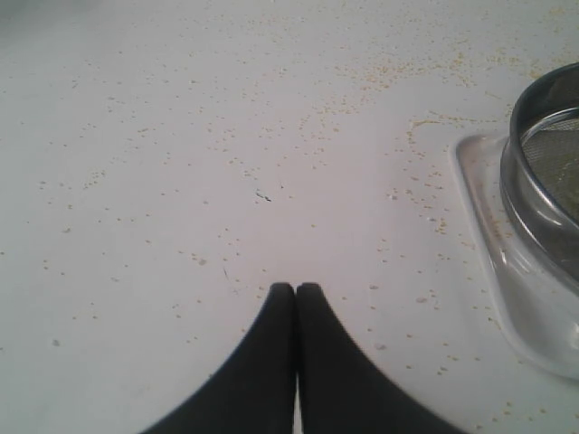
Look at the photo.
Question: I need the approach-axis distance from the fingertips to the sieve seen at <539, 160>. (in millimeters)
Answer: Roughly 216mm ahead of the tips.

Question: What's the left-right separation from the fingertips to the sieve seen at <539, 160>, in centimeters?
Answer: About 18.2cm right, I think.

